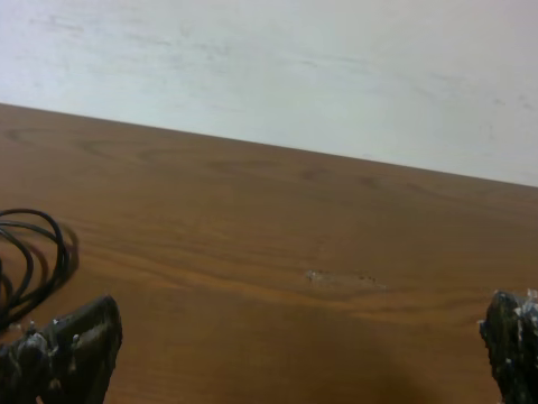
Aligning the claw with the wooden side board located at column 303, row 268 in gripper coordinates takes 1 cm to the right and 14 cm down.
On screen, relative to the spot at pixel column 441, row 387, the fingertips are higher.
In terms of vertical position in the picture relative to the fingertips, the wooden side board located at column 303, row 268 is further up.
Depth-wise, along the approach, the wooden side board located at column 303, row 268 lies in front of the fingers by 23 cm.
